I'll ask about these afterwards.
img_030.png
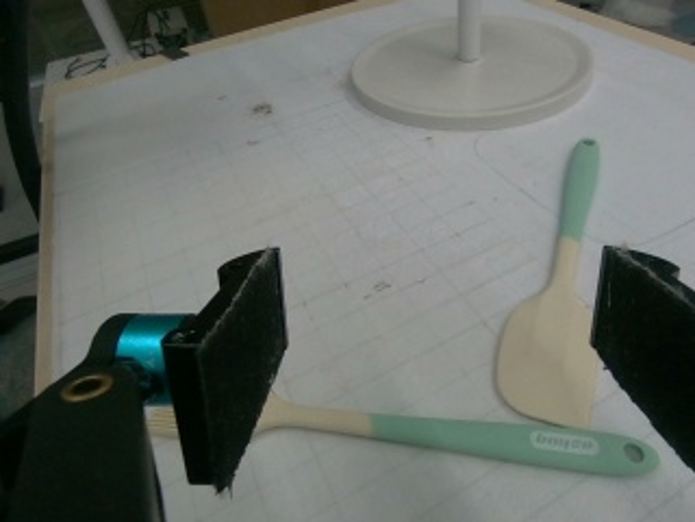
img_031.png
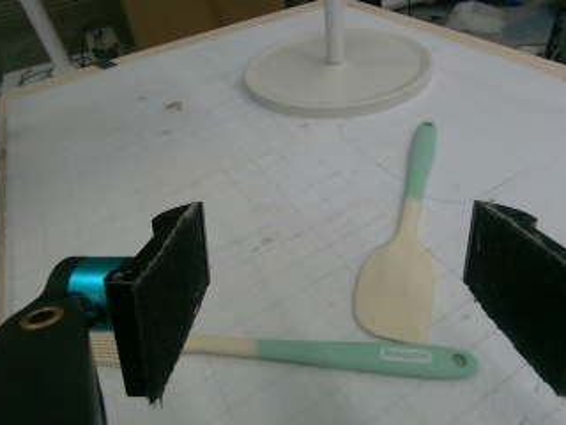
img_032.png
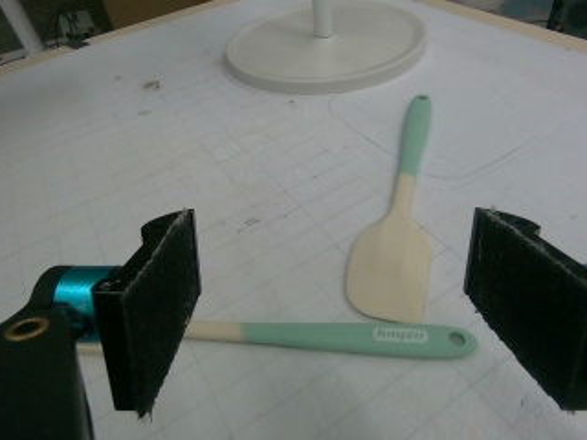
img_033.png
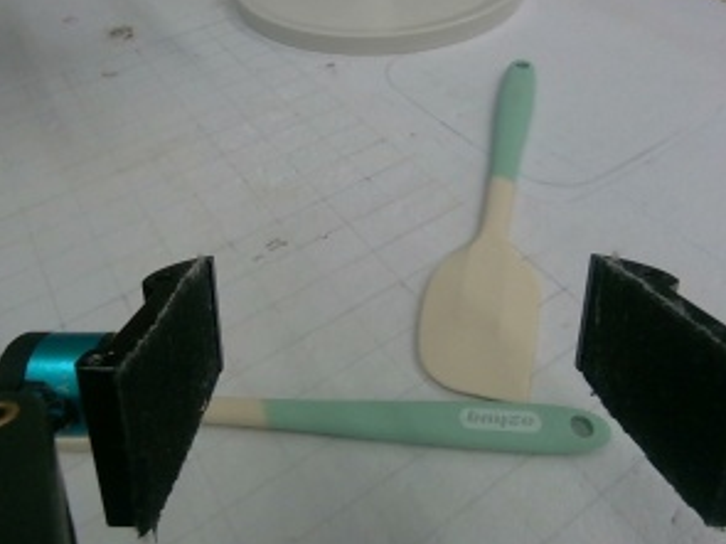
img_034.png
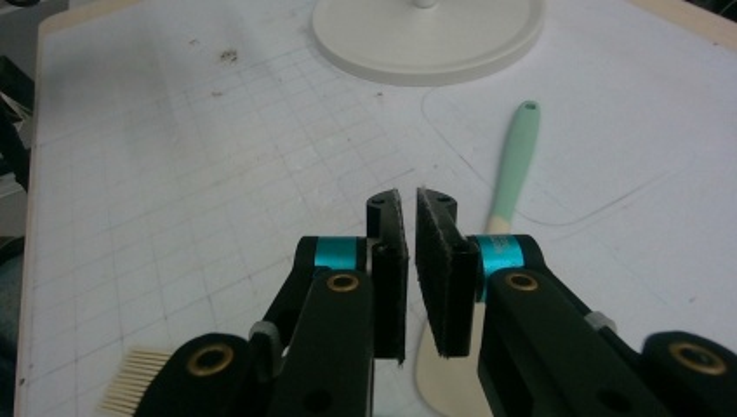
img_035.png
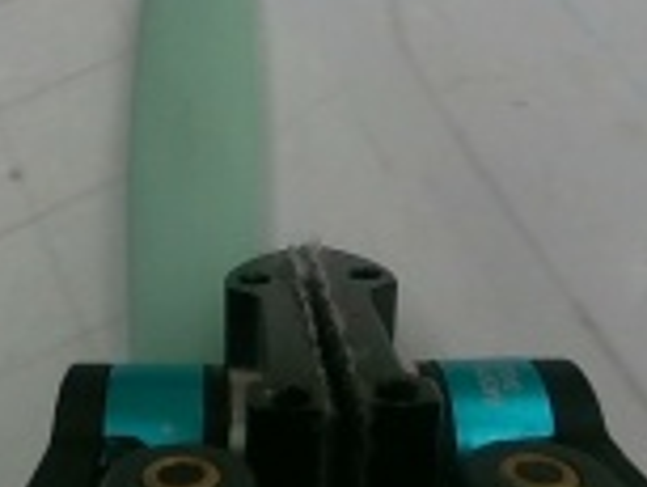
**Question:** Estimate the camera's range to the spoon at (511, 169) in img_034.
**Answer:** Along the camera's viewing axis, the spoon at (511, 169) in img_034 is 9.0 inches out.

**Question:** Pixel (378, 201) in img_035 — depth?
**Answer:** The range from the camera to pixel (378, 201) in img_035 is 4.8 inches.

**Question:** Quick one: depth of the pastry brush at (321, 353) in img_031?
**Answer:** The picture puts the pastry brush at (321, 353) in img_031 at a depth of 7.4 inches.

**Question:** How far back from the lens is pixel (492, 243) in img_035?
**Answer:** The camera sees pixel (492, 243) in img_035 at a depth of 4.7 inches.

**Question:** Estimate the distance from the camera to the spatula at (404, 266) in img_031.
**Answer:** The depth at the spatula at (404, 266) in img_031 is 8.8 inches.

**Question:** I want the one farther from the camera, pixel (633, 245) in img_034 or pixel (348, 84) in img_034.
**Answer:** Of pixel (633, 245) in img_034 and pixel (348, 84) in img_034, the more remote from the camera is pixel (348, 84) in img_034.

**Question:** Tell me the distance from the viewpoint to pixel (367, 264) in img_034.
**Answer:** The distance from the camera to pixel (367, 264) in img_034 is 3.2 inches.

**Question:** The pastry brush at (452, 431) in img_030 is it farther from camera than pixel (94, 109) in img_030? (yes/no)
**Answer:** no

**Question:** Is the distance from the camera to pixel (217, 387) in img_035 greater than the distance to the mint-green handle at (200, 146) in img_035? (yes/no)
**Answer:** no

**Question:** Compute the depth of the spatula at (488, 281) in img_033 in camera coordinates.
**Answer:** The picture puts the spatula at (488, 281) in img_033 at a depth of 8.1 inches.

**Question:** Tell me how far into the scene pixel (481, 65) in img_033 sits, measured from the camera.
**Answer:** Pixel (481, 65) in img_033 appears at a camera distance of 12.1 inches.

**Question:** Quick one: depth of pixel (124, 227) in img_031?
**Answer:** Relative to the camera, pixel (124, 227) in img_031 sits at a depth of 11.2 inches.

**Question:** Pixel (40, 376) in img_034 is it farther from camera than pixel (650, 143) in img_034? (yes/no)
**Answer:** no

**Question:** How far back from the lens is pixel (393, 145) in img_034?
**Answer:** The camera sees pixel (393, 145) in img_034 at a depth of 10.1 inches.

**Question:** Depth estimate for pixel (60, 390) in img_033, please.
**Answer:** The camera sees pixel (60, 390) in img_033 at a depth of 2.8 inches.

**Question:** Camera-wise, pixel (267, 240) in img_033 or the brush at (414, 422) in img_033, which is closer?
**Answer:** Depth-wise, of pixel (267, 240) in img_033 and the brush at (414, 422) in img_033, the nearer is the brush at (414, 422) in img_033.

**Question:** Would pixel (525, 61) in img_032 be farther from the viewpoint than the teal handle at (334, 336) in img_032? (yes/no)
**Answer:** yes

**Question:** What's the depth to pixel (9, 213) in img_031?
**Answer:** From where the picture was taken, pixel (9, 213) in img_031 is about 12.4 inches away.

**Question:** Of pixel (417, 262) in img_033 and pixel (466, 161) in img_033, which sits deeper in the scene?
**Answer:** Checking pixel (417, 262) in img_033 against pixel (466, 161) in img_033, the farther from the camera turns out to be pixel (466, 161) in img_033.

